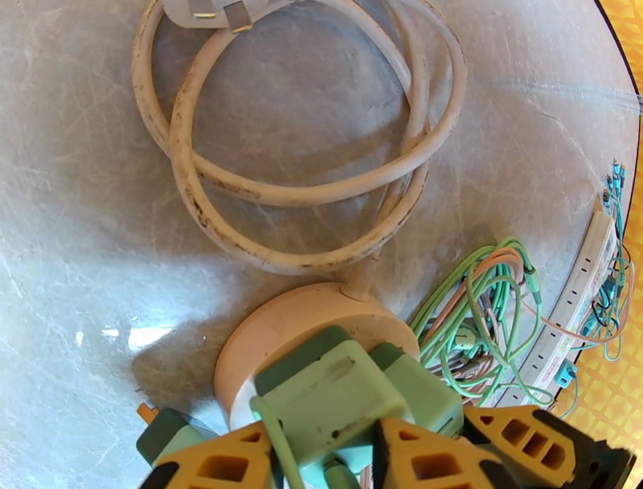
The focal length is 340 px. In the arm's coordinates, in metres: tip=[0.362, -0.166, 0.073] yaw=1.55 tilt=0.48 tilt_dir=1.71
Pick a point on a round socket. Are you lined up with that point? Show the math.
Round socket: pixel (272, 330)
Going straight down, the gripper lands at: (331, 425)
Error right in the picture ≈ -0.001 m
Error up in the picture ≈ 0.007 m
Picture right, in the arm's axes = (cos(yaw), sin(yaw)) = (cos(1.55), sin(1.55)) = (0.021, 1.000)
Picture up, in the arm's axes = (-sin(yaw), cos(yaw)) = (-1.000, 0.021)
Move = error right × picture right + error up × picture up = -0.001 × (0.021, 1.000) + 0.007 × (-1.000, 0.021) = (-0.007, -0.001) m
Target = tip + move = (0.362, -0.166) + (-0.007, -0.001) = (0.355, -0.167) m
Length of the move = √((-0.007)² + (-0.001)²) = 0.007 m
Lined up (within 0.02 m)? 0.007 < 0.02, so yes
